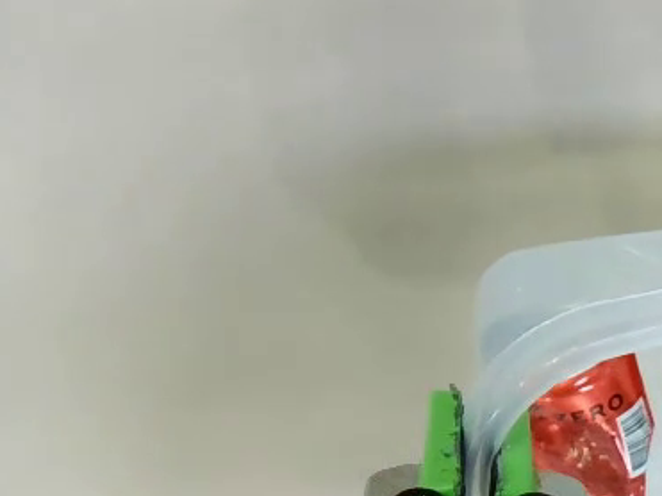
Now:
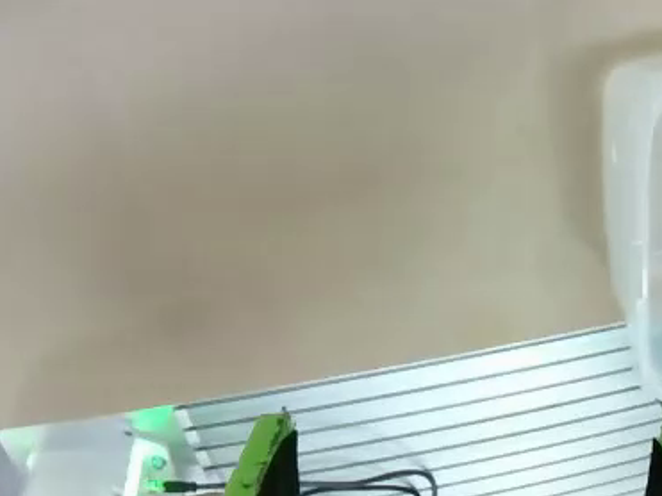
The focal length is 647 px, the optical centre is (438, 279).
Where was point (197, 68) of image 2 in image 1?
[459, 264]
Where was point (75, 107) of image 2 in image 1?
[323, 282]
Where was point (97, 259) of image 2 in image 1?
[314, 426]
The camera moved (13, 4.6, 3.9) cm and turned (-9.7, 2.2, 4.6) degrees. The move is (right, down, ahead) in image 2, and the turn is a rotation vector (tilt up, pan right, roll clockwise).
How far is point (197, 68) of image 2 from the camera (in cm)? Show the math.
Match in image 1: (459, 264)
Lens distortion: too large to triangulate
Estimated depth ≈ 33.4 cm
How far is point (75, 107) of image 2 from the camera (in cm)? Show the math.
Match in image 1: (323, 282)
Lens distortion: too large to triangulate
Estimated depth ≈ 33.2 cm
